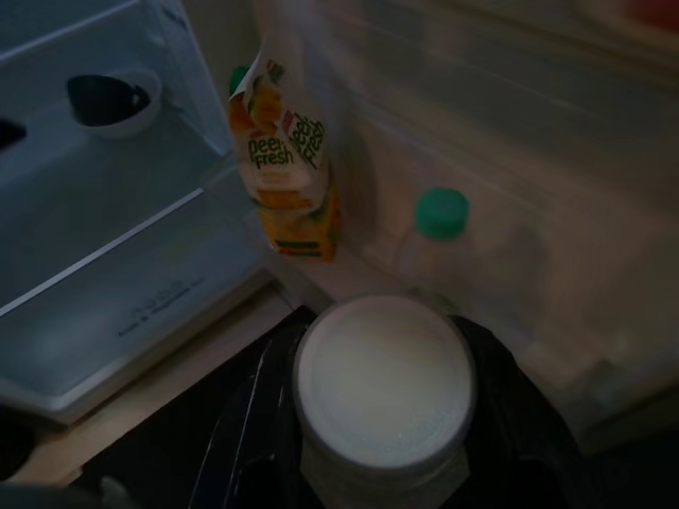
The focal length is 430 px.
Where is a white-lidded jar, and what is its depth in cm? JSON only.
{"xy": [382, 393], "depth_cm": 7.8}
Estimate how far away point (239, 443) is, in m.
0.068
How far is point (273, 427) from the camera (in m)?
0.071
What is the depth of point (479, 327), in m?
0.094
